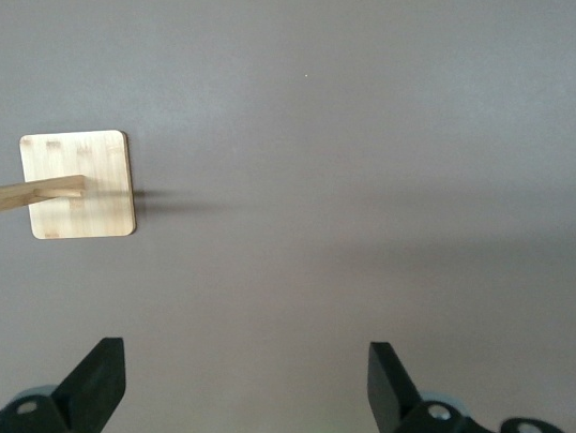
How much distance separates the camera from the spot at (60, 239) in centimetres? Tell me briefly.
Answer:
About 63.8 cm.
Give me the depth of the spot at (554, 60). Use centimetres. Answer in a sentence.
Answer:
The camera is 59.9 cm from the spot at (554, 60).
What distance separates the spot at (385, 369) from the camera in centimetres? Tell me briefly.
Answer:
Estimated at 13.1 cm.
Tell me if the spot at (282, 242) is beyond 200 cm from the camera. Reply YES or NO.
Answer:
NO.
What's the spatial distance between the spot at (292, 27) and the spot at (60, 239) in centimetres? Tell me briefly.
Answer:
Just about 47.9 cm.
What's the depth to the spot at (292, 27) in centimetres? Tell me briefly.
Answer:
Depth: 58.7 cm.
